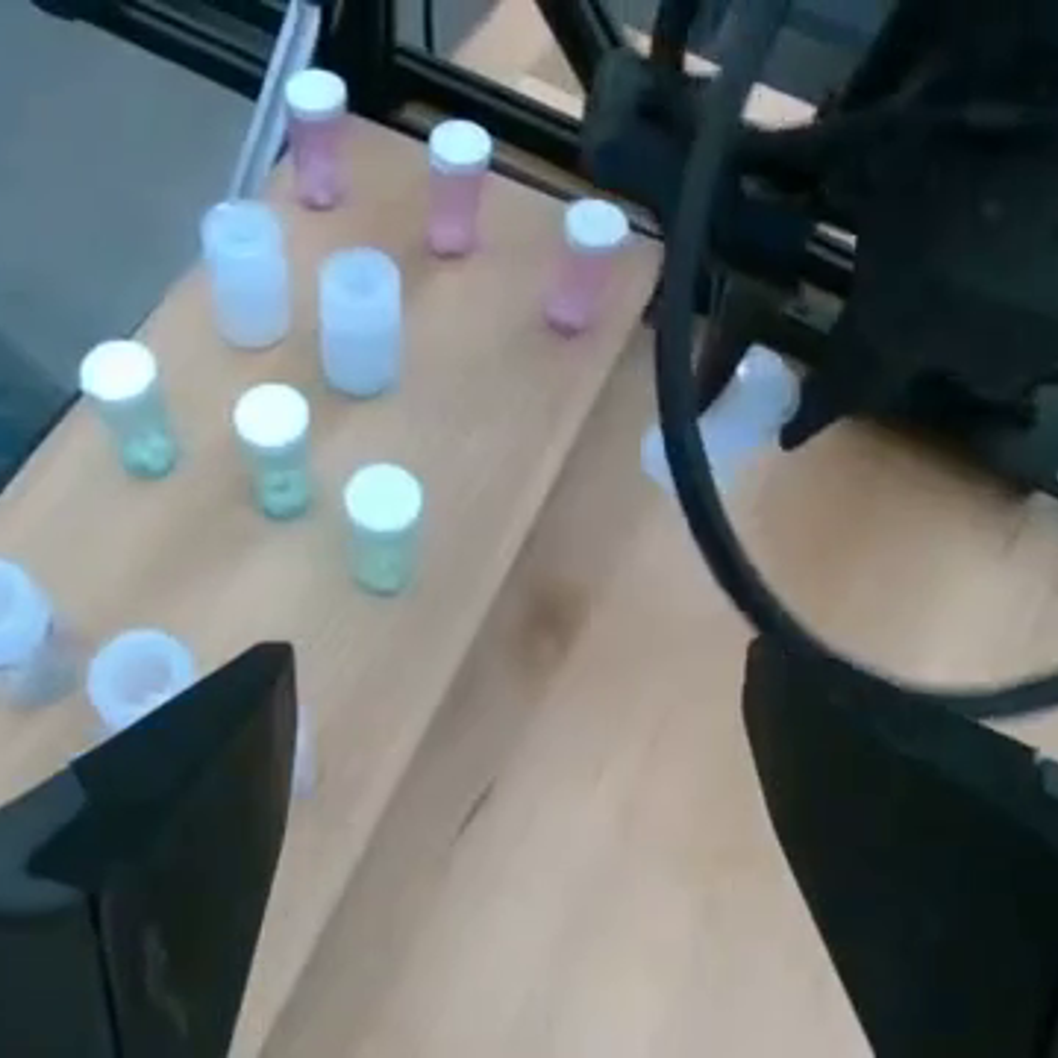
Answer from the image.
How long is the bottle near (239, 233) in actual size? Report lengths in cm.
6.6 centimetres.

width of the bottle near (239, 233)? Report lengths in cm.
3.2 centimetres.

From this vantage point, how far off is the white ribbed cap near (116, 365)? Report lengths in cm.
34.7 centimetres.

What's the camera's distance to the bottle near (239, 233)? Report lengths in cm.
38.3 centimetres.

